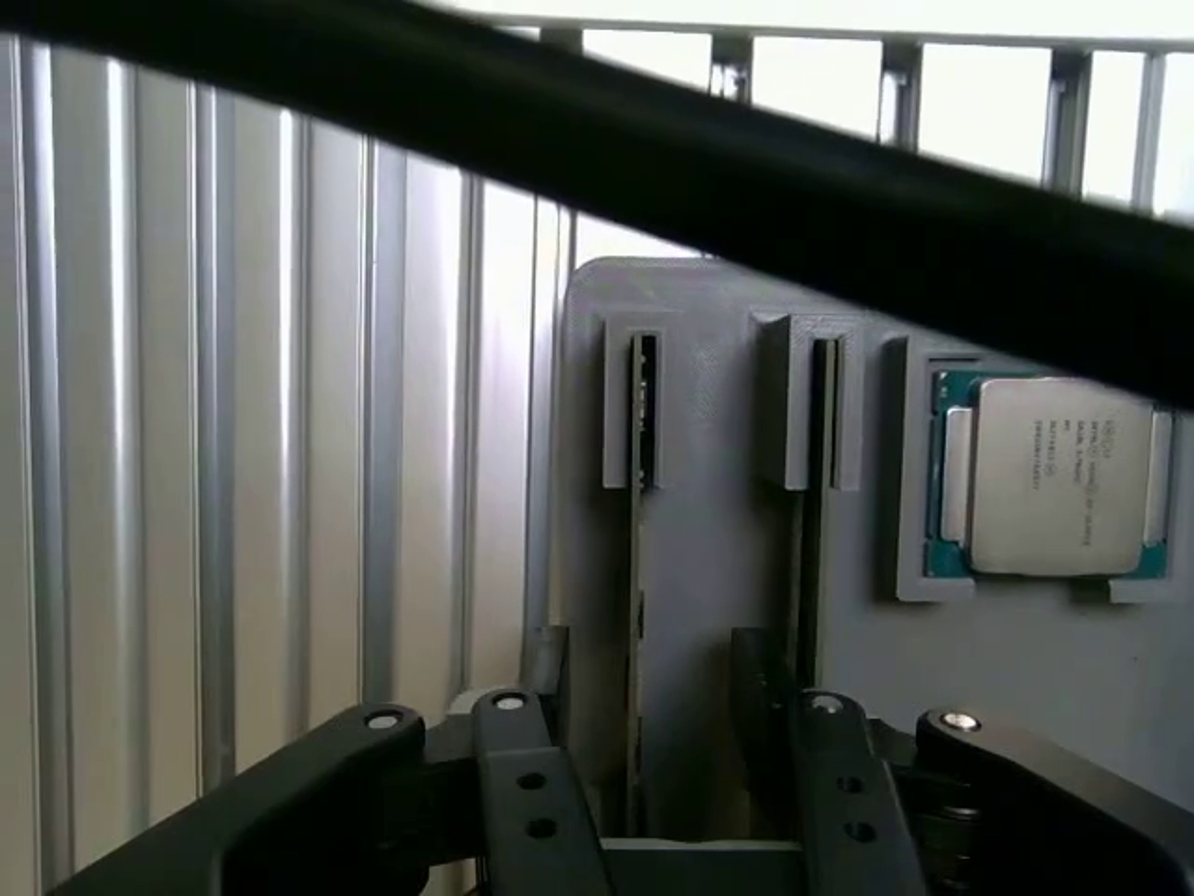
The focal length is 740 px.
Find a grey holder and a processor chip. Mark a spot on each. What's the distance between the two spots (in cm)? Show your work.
Grey holder: pixel (719, 374), depth ~ 16.8 cm
Processor chip: pixel (1045, 476), depth ~ 15.4 cm
Offset across the image ~ 7.1 cm
Depth offset = 16.8 - 15.4 = 1.4 cm
Total distance = sqrt(offset across the image**2 + depth offset**2) = sqrt(7.1**2 + 1.4**2) = 7.2 cm
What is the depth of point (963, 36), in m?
0.169
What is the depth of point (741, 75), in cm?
17.3
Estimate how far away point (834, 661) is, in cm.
17.1
